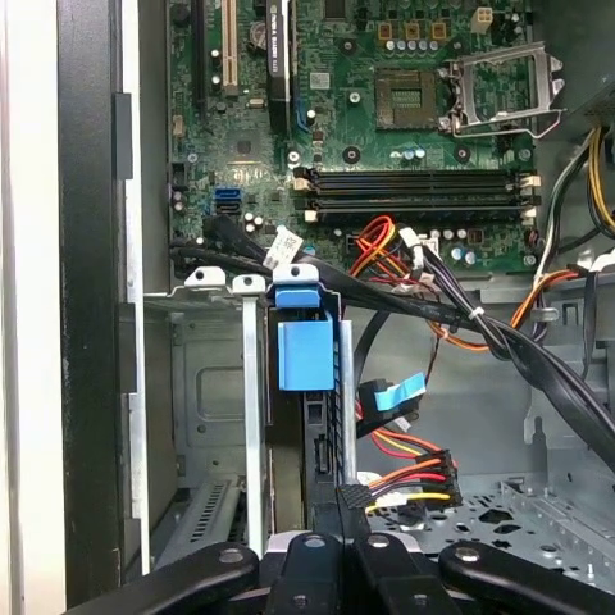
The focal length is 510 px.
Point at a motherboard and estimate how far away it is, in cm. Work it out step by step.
Position in the image: (311, 122)
Opposite edges: (171, 137), (532, 137)
Size in pixels = 532 - 171 = 361 px
True size ≈ 24.2 cm
Depth = focal length · true size / size in pixels = 510 · 24.2 / 361 = 34.2 cm
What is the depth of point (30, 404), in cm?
34.5
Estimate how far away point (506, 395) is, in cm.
35.7
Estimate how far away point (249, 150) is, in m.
0.34
